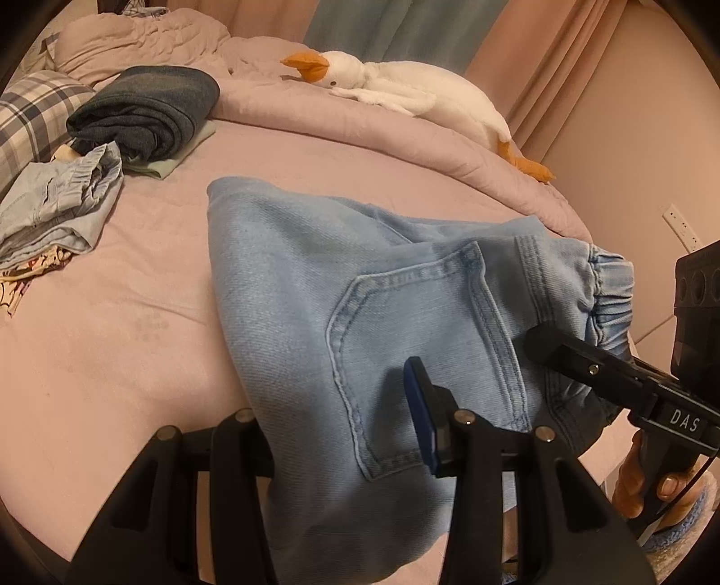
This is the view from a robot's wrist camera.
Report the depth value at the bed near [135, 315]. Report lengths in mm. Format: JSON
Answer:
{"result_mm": 148}
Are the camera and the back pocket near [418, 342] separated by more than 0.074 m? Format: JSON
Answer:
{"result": true}
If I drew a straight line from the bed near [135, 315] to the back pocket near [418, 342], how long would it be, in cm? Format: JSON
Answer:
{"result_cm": 18.6}
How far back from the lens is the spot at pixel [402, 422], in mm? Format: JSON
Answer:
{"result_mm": 113}
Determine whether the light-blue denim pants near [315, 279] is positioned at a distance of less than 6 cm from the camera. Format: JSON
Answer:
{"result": false}
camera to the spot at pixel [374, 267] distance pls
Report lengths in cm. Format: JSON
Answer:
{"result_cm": 12.9}
